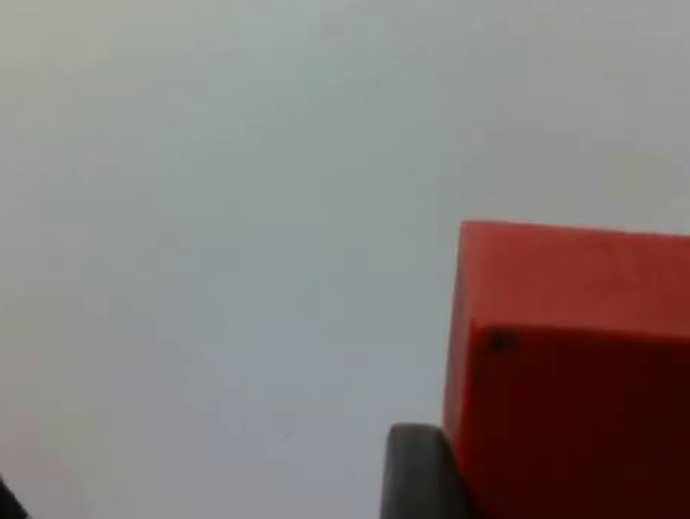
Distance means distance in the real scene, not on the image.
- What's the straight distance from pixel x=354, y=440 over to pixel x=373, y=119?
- 0.091 m
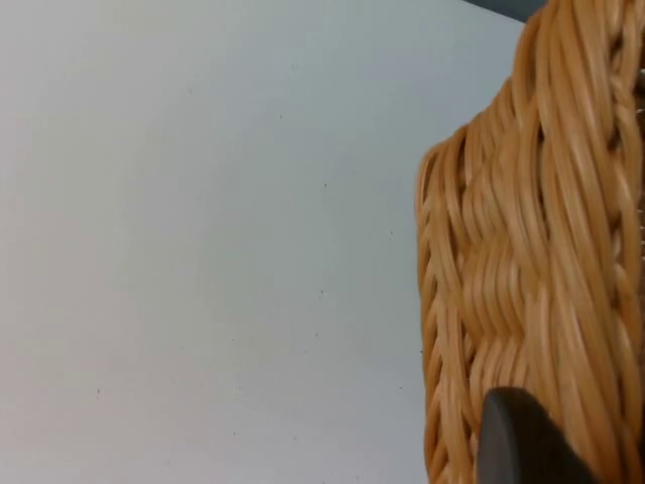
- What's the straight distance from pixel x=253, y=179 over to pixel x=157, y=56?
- 0.087 m
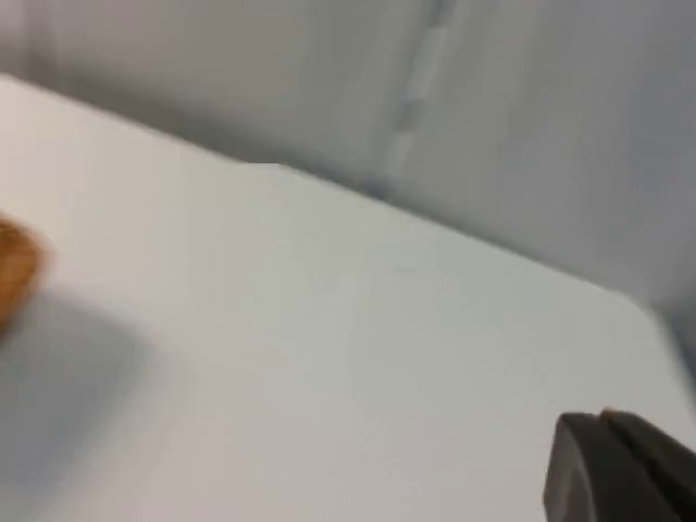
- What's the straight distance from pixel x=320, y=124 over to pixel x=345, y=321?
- 0.252 m
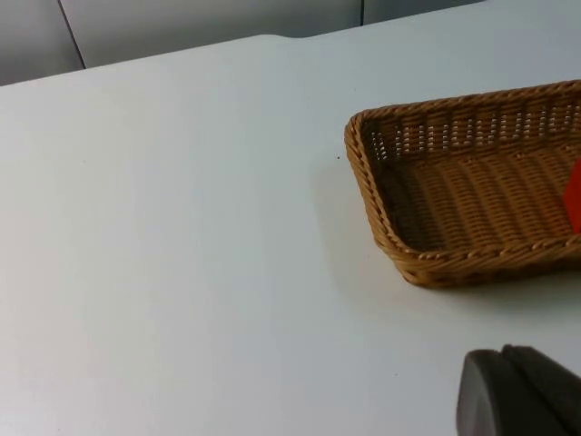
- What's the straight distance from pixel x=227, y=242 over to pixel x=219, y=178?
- 0.090 m
